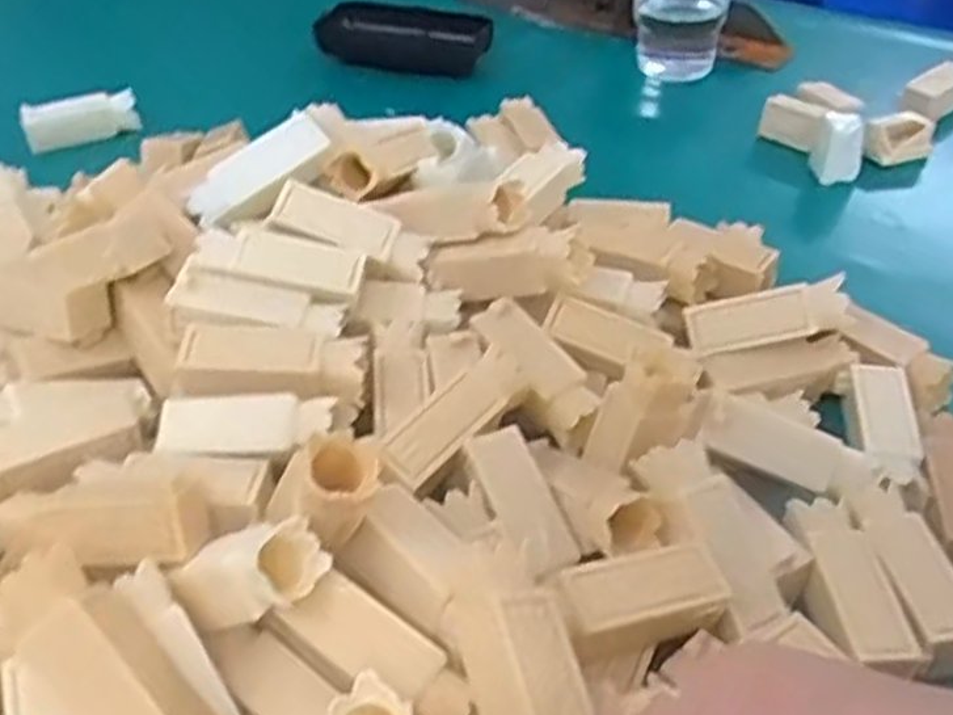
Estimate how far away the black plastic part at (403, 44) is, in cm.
66.8
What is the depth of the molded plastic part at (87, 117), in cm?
57.8
